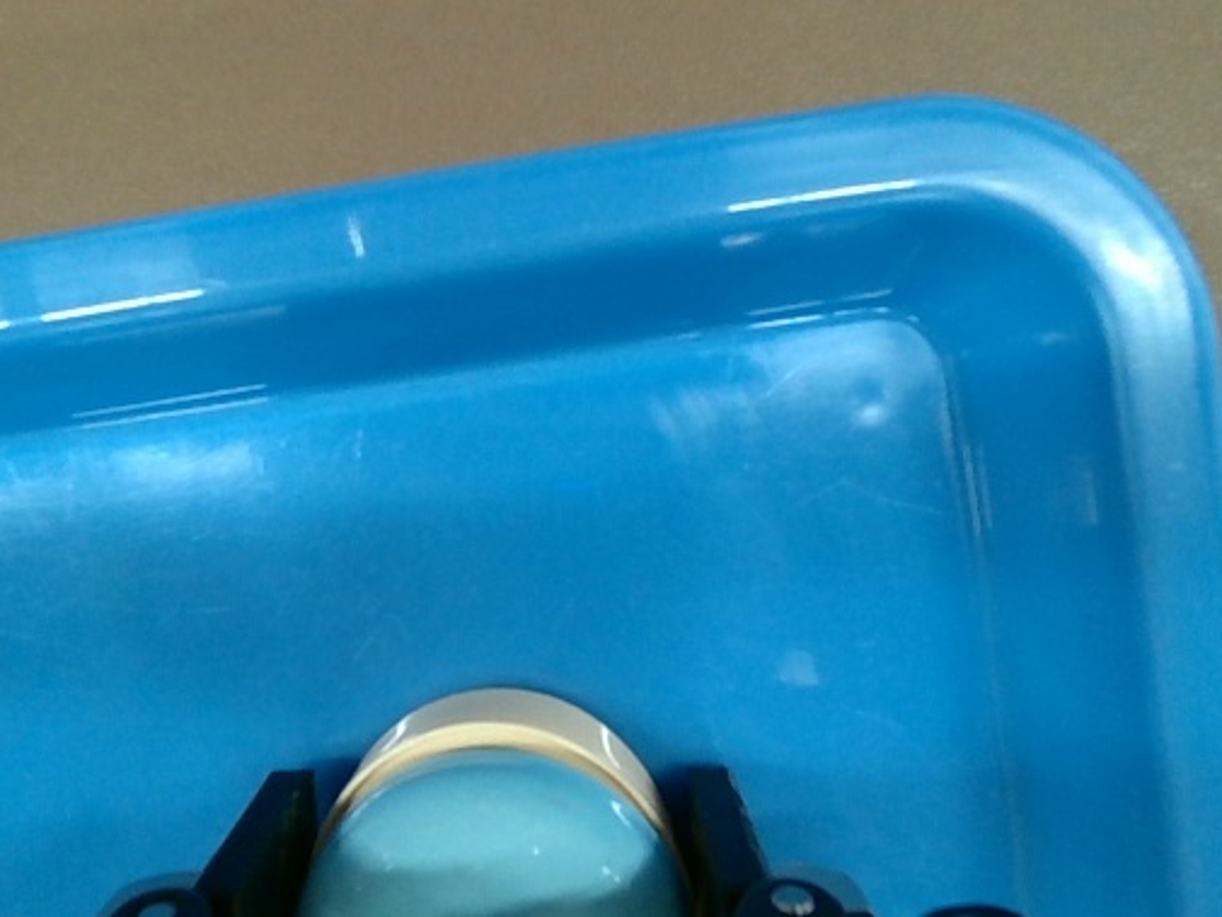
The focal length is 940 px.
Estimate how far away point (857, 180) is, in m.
0.12
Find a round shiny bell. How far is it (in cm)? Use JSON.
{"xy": [487, 877], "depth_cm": 12.3}
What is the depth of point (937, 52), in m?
0.15
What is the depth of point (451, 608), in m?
0.16
